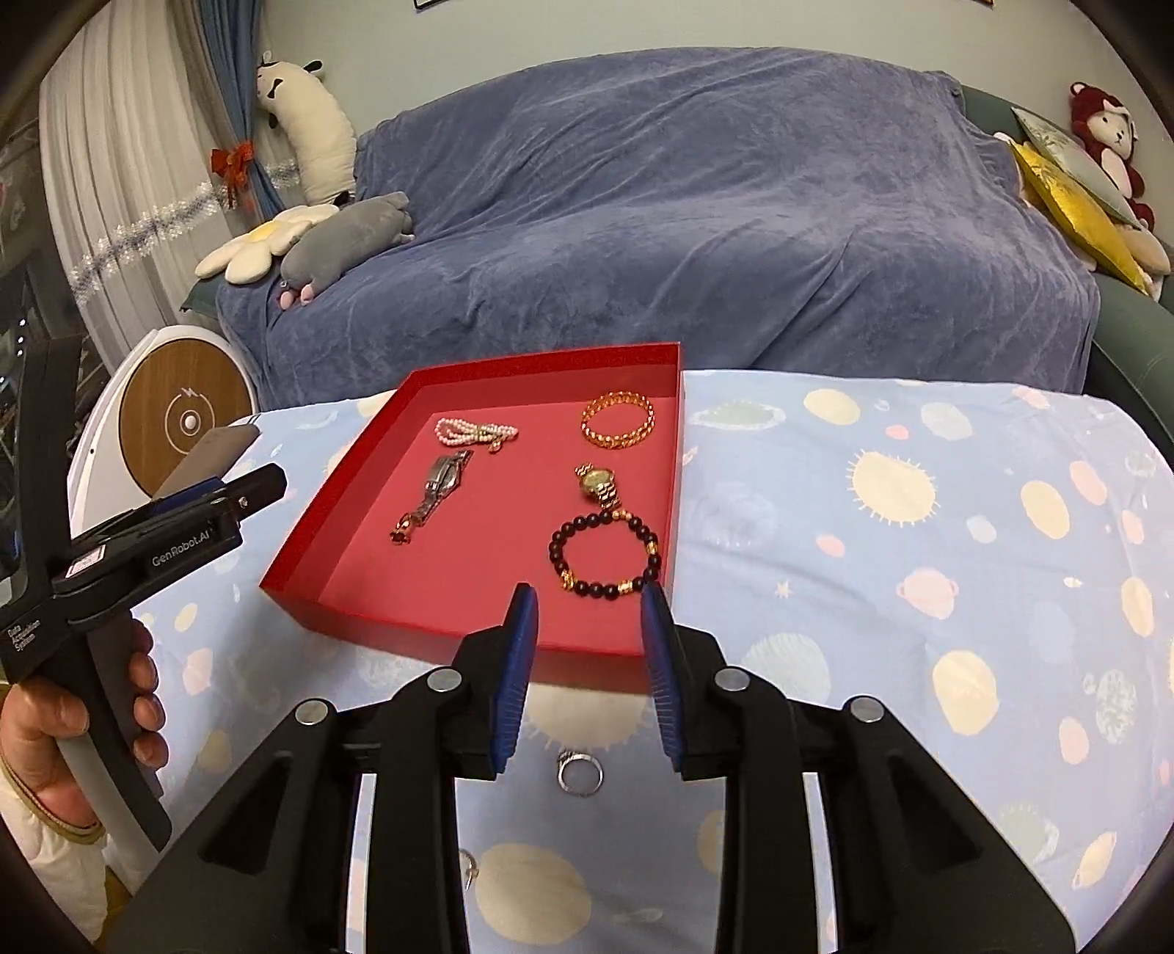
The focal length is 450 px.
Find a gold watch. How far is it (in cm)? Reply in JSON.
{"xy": [596, 481], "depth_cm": 28.2}
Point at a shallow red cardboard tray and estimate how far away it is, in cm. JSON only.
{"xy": [340, 574], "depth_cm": 28.3}
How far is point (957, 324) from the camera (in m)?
0.582
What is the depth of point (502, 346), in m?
0.847
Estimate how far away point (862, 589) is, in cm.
20.5
